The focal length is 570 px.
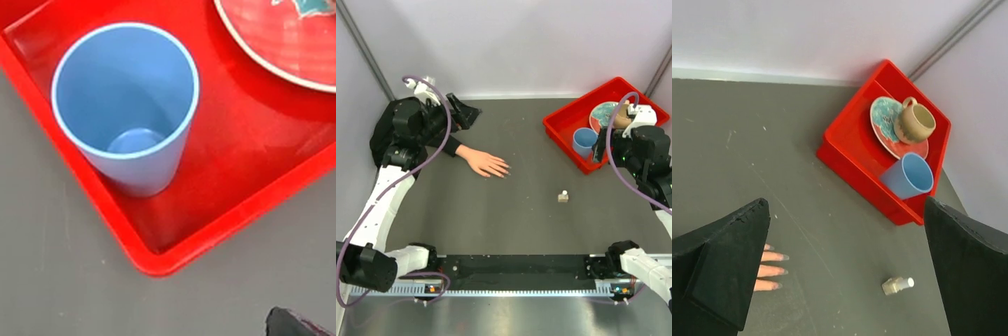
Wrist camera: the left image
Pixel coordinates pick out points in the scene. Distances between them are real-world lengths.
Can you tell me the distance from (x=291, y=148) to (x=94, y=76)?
0.176 metres

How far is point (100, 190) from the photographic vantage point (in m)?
0.378

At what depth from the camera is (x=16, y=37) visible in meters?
0.511

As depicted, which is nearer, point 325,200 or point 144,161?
point 144,161

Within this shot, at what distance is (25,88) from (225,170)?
6.60 inches

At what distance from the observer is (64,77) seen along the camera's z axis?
0.353 m

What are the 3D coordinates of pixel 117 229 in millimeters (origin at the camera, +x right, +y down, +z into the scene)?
(-33, 40, 369)

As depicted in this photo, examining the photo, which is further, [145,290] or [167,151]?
[145,290]

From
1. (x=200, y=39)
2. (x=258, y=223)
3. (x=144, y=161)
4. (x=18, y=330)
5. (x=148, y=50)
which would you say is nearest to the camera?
(x=144, y=161)

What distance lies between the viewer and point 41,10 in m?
0.518

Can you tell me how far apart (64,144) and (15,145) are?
0.341 feet

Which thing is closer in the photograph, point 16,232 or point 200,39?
point 16,232

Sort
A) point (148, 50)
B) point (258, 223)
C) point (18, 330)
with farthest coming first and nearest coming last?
point (258, 223)
point (18, 330)
point (148, 50)

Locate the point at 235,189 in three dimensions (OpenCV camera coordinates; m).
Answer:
(0.052, 0.017, 0.457)

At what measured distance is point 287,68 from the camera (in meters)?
0.473

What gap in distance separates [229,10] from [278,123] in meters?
0.100

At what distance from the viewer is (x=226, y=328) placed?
423 mm

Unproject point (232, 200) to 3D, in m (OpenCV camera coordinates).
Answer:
(0.050, 0.026, 0.453)

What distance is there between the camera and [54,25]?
51.4 centimetres

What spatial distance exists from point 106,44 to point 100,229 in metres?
0.153

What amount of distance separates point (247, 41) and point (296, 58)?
4.2 cm

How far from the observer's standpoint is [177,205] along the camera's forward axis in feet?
1.487

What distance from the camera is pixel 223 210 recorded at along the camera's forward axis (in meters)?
0.451
